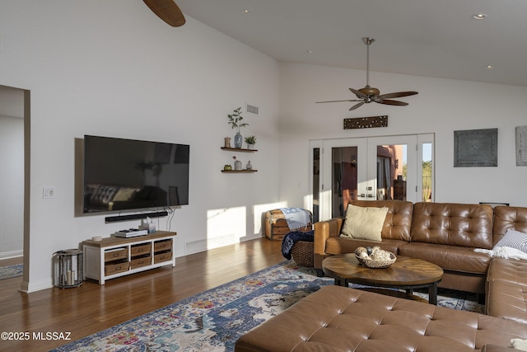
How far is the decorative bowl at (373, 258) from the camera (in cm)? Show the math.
Opposite edges: (355, 256), (396, 257)
Real size ≈ 37.6 cm
Size in pixels = sqrt((396 - 355)^2 + (257 - 256)^2) = 41 px
Focal length ≈ 370 px
Distance from the camera = focal length * real size / size in pixels = 370 * 37.6 / 41 = 339.3 cm
